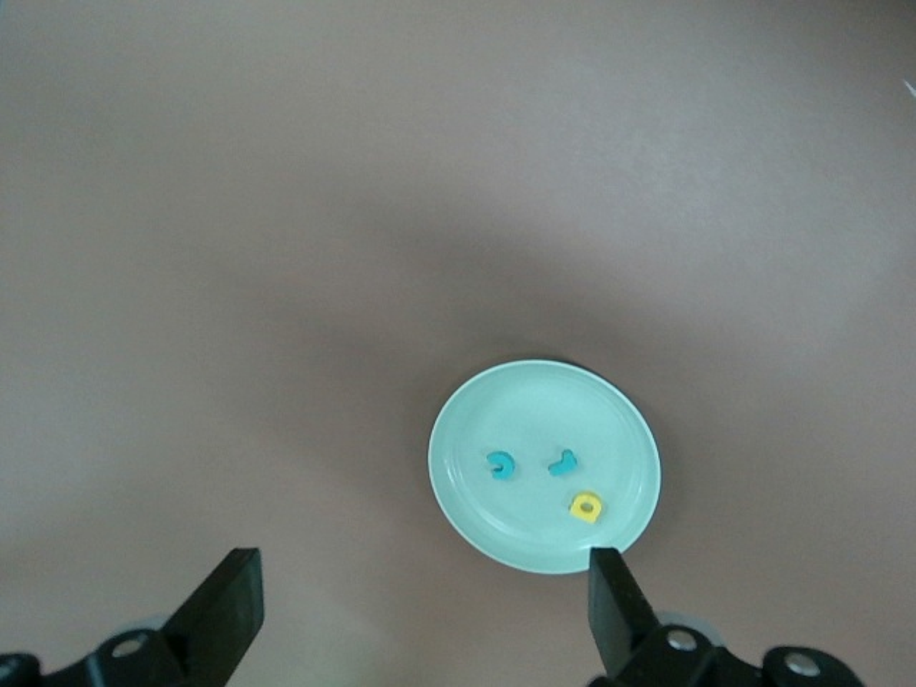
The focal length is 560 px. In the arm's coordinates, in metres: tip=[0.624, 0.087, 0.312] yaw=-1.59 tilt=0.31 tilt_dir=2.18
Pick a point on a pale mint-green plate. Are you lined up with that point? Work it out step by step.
Pale mint-green plate: at (533, 411)
Going straight down, the gripper lands at: (547, 322)
Offset right in the image ≈ -0.011 m
Offset up in the image ≈ -0.077 m
Image right, in the arm's axes = (cos(yaw), sin(yaw)) = (cos(-1.59), sin(-1.59)) = (-0.019, -1.000)
Image up, in the arm's axes = (-sin(yaw), cos(yaw)) = (1.000, -0.019)
Move = offset right × image right + offset up × image up = -0.011 × (-0.019, -1.000) + (-0.077) × (1.000, -0.019) = (-0.077, 0.012) m
Target = tip + move = (0.624, 0.087) + (-0.077, 0.012) = (0.547, 0.099) m
Length of the move = √((-0.077)² + 0.012²) = 0.078 m
Lined up (within 0.02 m)? 0.078 ≥ 0.02, so no
